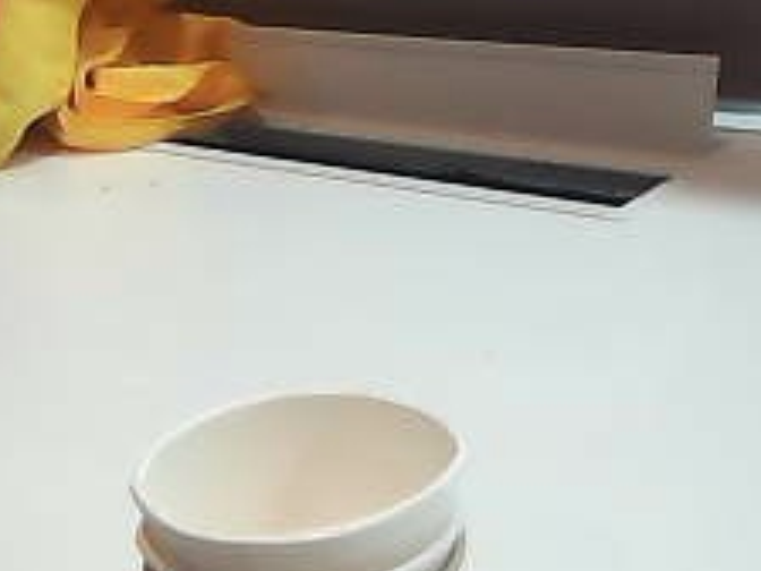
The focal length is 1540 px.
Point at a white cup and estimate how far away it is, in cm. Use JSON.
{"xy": [280, 494], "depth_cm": 38.5}
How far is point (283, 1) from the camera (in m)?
1.05
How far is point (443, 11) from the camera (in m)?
0.97
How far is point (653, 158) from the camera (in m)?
0.87
